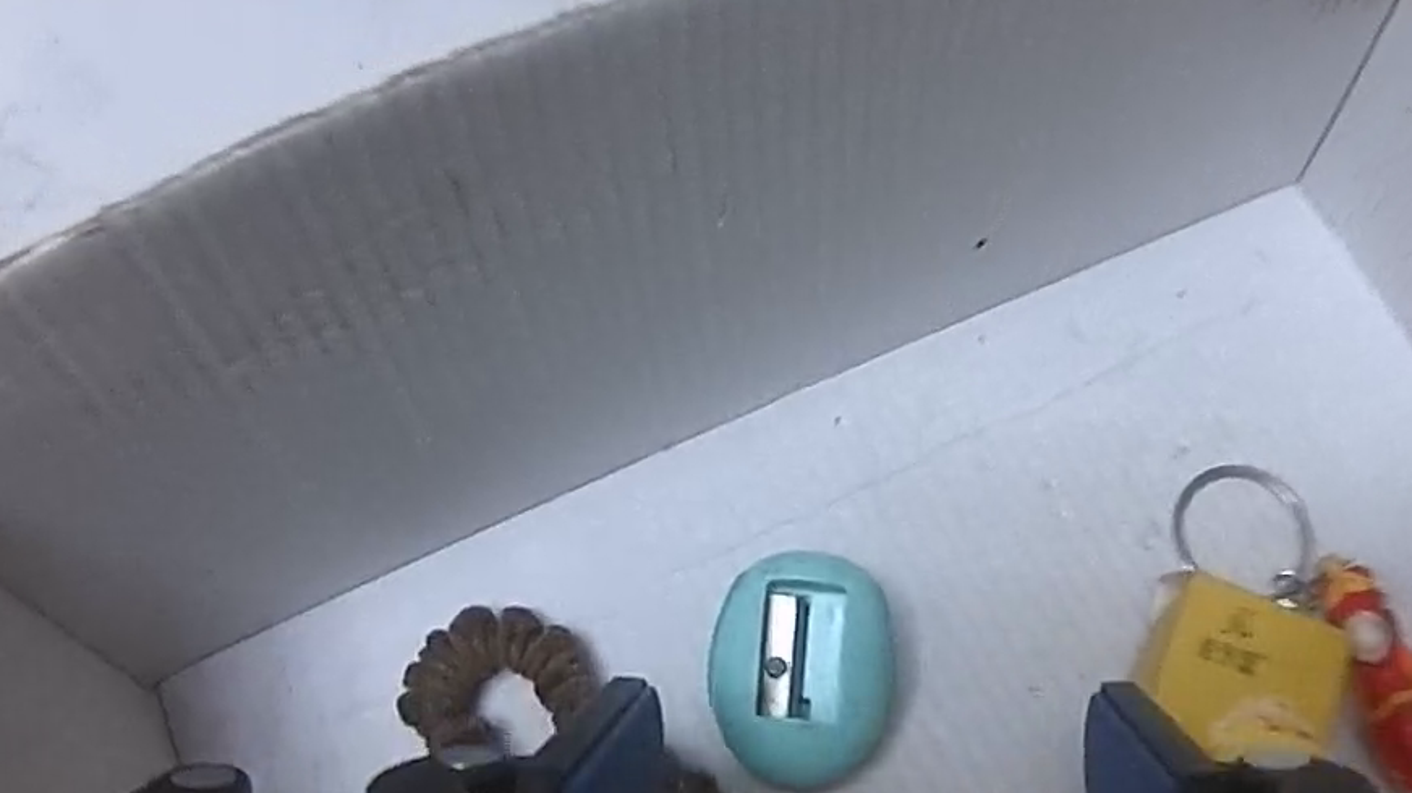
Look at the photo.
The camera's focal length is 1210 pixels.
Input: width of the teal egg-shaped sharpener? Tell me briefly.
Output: To grasp the teal egg-shaped sharpener, the gripper must open about 0.031 meters.
